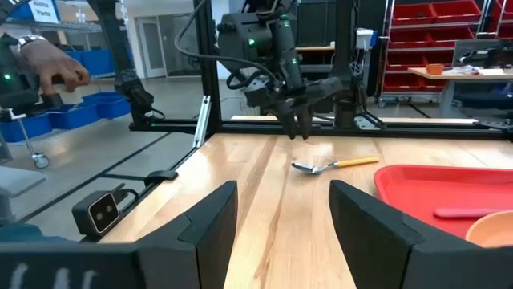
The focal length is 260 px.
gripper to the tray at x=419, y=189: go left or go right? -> right
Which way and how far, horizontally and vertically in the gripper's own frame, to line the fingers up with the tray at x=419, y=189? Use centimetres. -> 25 centimetres to the right; 16 centimetres down
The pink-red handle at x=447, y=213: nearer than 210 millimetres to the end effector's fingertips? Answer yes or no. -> no
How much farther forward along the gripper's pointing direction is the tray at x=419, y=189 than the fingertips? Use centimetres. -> 27 centimetres
